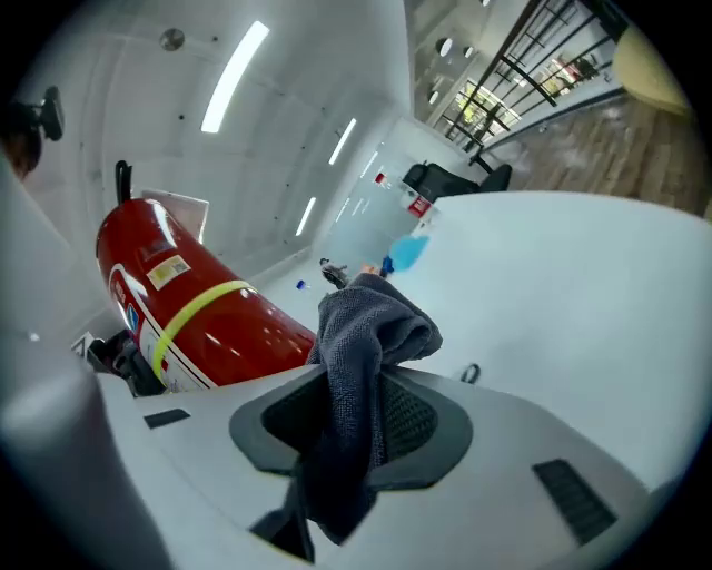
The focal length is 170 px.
**Question:** Let me know whether the cloth near 367,335 is farther from the camera than 5 cm.
**Answer:** yes

**Question:** Of point 355,228 and point 269,161, which has the smaller depth?
**Answer:** point 269,161

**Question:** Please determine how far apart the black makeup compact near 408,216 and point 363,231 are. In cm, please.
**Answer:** black makeup compact not visible

